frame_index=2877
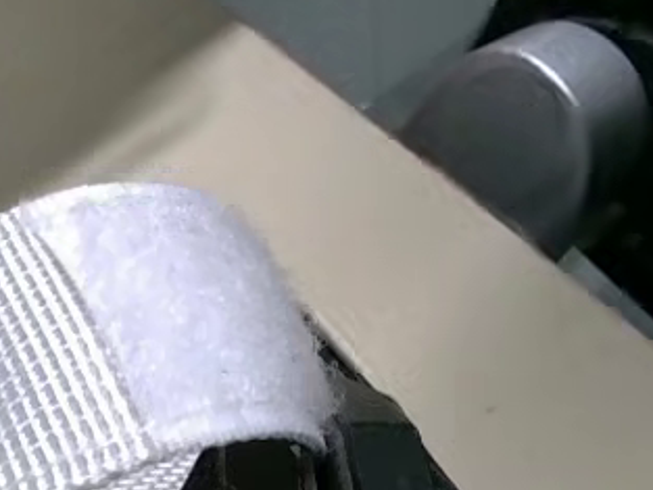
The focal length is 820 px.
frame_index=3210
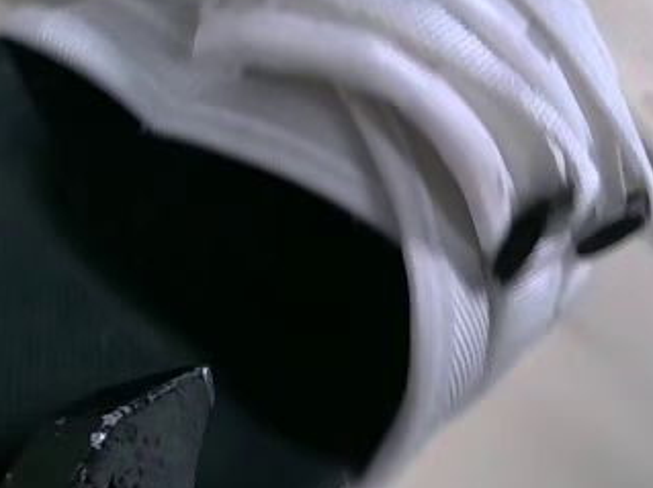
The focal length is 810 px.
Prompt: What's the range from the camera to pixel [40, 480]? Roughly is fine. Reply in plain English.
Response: Around 0.07 metres.

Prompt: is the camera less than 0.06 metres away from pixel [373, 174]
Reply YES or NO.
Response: NO

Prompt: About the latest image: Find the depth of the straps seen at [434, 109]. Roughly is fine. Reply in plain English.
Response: About 0.11 metres.

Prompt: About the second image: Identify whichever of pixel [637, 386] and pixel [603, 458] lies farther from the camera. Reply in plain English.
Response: Looks like pixel [637, 386].

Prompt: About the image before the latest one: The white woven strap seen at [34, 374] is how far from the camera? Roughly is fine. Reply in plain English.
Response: It's about 0.06 metres away.

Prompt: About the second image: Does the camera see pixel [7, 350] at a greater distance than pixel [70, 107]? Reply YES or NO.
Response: NO

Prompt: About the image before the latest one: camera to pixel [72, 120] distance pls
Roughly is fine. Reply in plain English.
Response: Roughly 0.20 metres.

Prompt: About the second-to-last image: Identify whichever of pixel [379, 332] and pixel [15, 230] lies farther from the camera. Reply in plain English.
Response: Pixel [379, 332].

